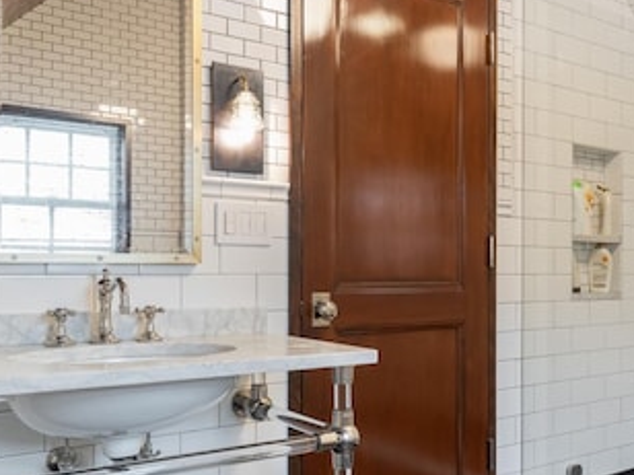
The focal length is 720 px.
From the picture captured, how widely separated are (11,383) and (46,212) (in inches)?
25.5

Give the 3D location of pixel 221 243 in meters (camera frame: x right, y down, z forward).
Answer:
(-0.25, 0.02, 2.06)

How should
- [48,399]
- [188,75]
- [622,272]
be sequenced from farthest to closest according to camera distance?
[622,272]
[188,75]
[48,399]

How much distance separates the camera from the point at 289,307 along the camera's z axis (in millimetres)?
2156

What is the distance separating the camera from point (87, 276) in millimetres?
1910

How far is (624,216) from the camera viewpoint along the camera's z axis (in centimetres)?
288

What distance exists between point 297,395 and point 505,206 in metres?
1.05

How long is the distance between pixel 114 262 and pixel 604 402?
1.99 m

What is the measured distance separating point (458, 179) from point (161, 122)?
1.02 metres

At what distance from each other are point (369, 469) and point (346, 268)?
0.65 metres

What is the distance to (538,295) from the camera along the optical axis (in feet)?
8.71

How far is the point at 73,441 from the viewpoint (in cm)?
187

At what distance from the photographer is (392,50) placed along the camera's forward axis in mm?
2363

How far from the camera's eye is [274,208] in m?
2.14

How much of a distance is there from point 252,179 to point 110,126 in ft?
1.27

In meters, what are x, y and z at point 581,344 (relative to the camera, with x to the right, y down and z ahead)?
(1.07, 0.44, 2.76)

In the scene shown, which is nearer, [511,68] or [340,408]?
[340,408]

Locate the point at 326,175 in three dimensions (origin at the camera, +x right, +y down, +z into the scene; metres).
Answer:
(0.04, -0.19, 2.22)

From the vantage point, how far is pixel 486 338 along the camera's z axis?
253 cm

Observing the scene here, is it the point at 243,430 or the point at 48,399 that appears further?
the point at 243,430

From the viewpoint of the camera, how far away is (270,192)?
2129 mm

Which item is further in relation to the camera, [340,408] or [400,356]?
[400,356]

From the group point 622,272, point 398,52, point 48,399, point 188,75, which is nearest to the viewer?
point 48,399
